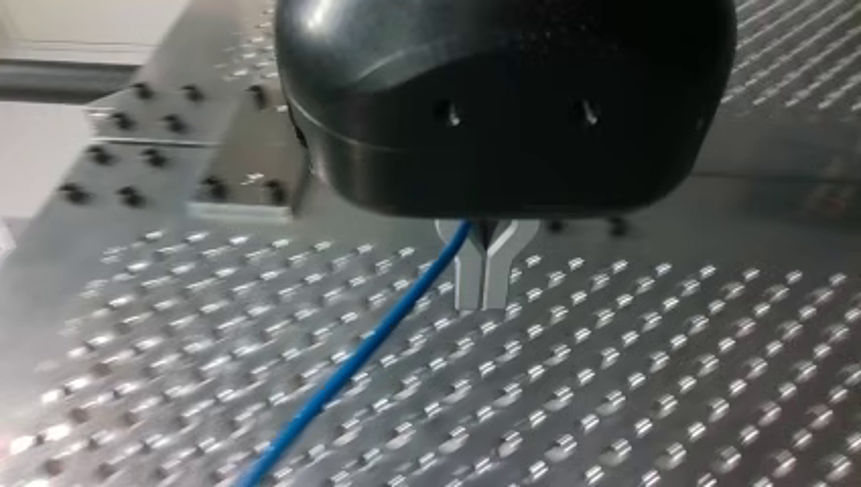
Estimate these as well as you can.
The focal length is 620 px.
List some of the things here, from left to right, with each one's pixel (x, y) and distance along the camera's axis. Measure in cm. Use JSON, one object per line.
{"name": "black bolt", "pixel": [74, 193], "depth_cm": 30.6}
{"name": "black bolt", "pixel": [98, 155], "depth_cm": 32.7}
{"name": "black bolt", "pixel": [122, 122], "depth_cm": 34.7}
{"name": "black bolt", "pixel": [130, 197], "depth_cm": 30.6}
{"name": "black bolt", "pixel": [141, 90], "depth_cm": 36.6}
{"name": "black bolt", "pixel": [151, 157], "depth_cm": 32.5}
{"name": "black bolt", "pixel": [173, 124], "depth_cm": 34.5}
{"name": "metal plate", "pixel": [181, 96], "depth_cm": 36.9}
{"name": "black bolt", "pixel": [214, 187], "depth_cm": 30.4}
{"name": "metal plate", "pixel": [258, 171], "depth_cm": 31.9}
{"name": "black bolt", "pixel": [275, 189], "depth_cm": 30.5}
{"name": "black bolt", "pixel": [618, 226], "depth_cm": 30.4}
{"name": "metal plate", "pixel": [709, 339], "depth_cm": 26.1}

